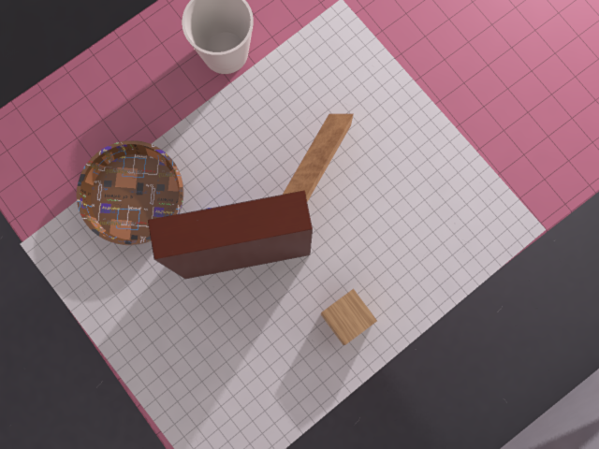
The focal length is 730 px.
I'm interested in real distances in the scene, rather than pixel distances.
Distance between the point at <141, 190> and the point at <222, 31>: 22.1 cm
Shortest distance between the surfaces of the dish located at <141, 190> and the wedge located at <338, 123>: 10.7 cm
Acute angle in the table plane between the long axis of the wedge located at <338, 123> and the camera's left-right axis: 61°
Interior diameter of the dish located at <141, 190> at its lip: 11.4 cm
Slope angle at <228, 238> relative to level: 0°
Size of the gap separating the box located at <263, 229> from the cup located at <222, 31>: 19.0 cm
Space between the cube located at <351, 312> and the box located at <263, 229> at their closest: 6.2 cm
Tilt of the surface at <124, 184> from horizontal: 0°
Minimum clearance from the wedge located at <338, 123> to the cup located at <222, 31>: 12.1 cm
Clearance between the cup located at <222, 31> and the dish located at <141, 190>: 11.6 cm
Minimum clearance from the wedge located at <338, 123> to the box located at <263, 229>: 0.5 cm
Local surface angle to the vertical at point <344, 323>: 90°
